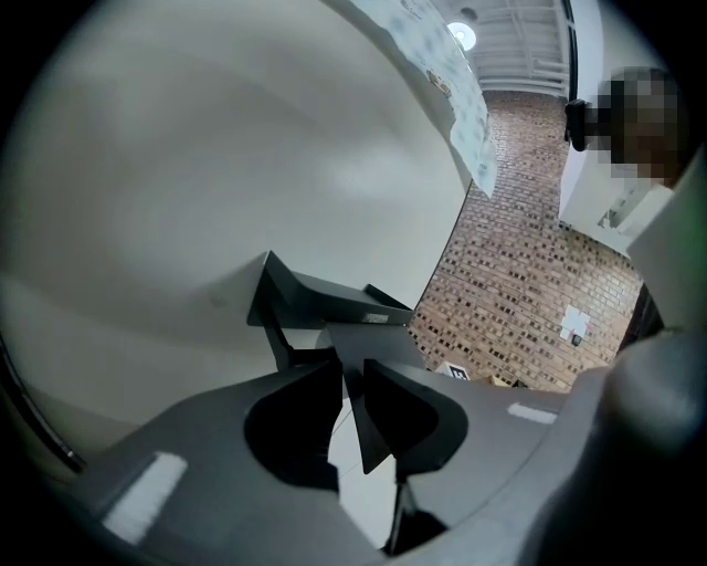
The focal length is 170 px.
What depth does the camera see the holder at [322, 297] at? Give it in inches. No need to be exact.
Somewhere near 5 in.

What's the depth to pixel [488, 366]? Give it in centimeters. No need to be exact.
The camera is 141 cm from pixel [488, 366].

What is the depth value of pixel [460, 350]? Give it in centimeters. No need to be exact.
It's roughly 168 cm from the lens.

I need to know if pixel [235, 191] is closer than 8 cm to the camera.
No

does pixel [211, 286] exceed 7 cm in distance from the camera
Yes

